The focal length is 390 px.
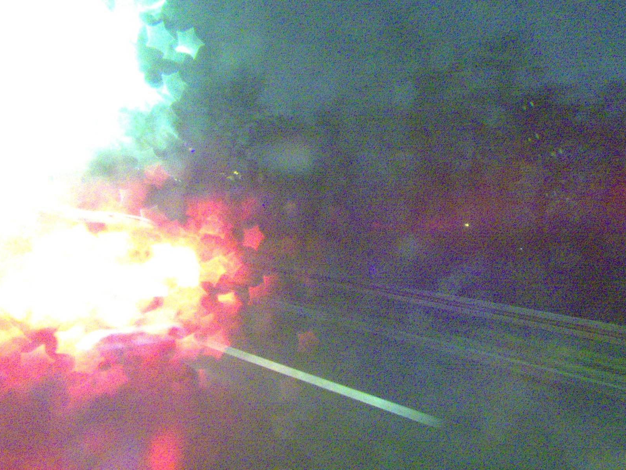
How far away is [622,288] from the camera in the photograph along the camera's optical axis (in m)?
11.7

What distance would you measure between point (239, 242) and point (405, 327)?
17.8 metres

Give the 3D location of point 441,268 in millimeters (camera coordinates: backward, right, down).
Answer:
(-14415, 4787, 1193)

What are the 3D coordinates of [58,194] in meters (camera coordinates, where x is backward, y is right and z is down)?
(-63.37, -41.69, -6.31)

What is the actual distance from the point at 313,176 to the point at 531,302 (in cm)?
1238

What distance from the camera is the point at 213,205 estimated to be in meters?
34.6

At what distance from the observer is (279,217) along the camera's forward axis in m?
21.5

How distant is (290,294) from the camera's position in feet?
32.5

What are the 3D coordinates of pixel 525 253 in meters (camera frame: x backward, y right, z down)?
(-13.76, 7.58, 0.64)

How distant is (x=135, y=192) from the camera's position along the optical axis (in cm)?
3277

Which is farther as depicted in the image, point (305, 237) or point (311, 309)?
point (305, 237)

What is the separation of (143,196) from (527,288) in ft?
99.6

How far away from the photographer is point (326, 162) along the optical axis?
2142 cm

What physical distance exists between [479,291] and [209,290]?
12.9 meters

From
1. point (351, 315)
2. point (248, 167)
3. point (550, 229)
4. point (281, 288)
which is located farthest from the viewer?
point (248, 167)

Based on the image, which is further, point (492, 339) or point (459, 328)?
point (459, 328)

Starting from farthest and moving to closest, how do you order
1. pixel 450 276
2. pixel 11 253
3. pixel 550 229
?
pixel 550 229 > pixel 450 276 > pixel 11 253

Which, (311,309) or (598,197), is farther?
(598,197)

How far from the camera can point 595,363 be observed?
668 centimetres

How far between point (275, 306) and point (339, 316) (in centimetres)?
165

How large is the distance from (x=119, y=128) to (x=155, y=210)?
19.5 metres

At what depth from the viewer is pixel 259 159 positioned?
23022mm

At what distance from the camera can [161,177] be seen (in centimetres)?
1250
